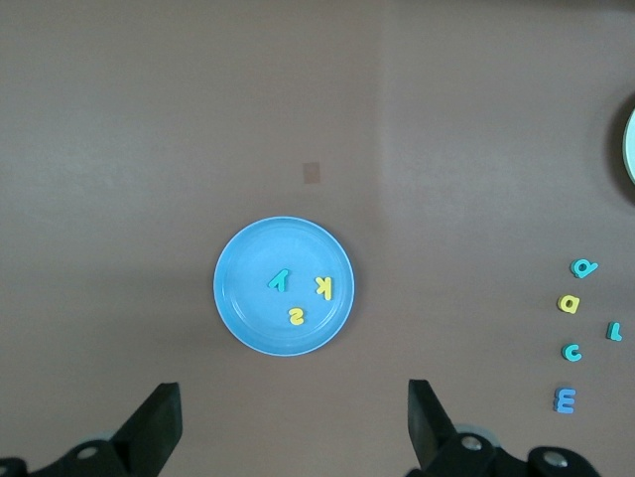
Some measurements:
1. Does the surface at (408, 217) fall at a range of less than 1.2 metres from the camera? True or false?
True.
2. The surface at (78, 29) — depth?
Roughly 549 millimetres.
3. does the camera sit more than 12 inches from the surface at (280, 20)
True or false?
True.
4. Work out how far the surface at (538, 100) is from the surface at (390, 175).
Roughly 235 millimetres.
